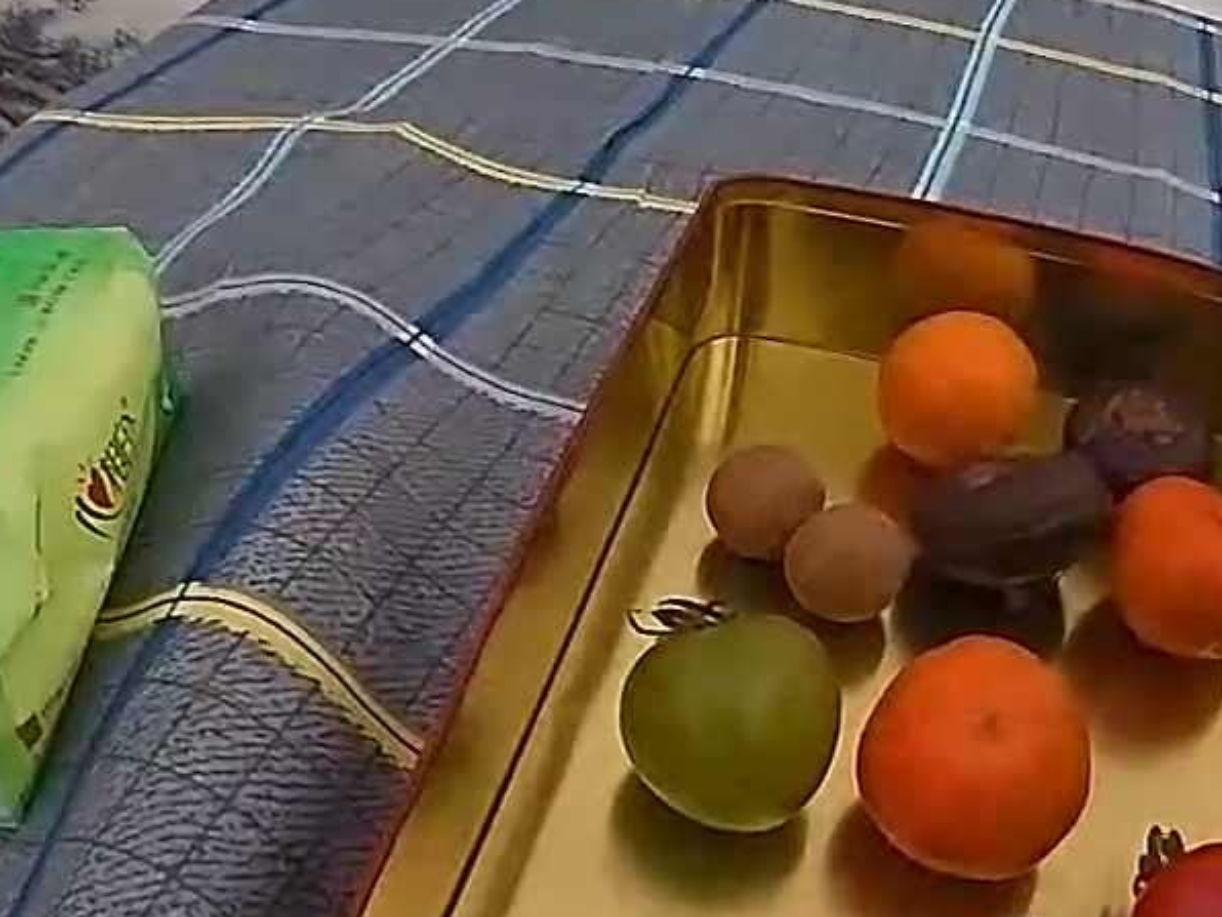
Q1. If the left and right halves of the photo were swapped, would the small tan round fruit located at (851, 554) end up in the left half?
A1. yes

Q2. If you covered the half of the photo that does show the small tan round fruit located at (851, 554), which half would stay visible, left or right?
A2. left

